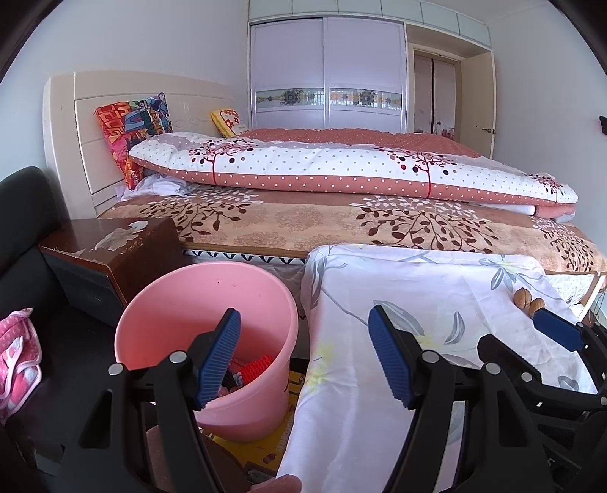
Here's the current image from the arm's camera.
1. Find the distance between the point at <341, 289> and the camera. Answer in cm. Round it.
32 cm or so.
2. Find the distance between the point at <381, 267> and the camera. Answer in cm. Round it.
36 cm or so.
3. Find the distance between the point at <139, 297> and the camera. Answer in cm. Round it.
25 cm or so.
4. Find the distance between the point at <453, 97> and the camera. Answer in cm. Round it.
243 cm or so.
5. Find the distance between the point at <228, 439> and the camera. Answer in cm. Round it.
26 cm or so.
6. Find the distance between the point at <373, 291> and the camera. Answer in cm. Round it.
32 cm or so.
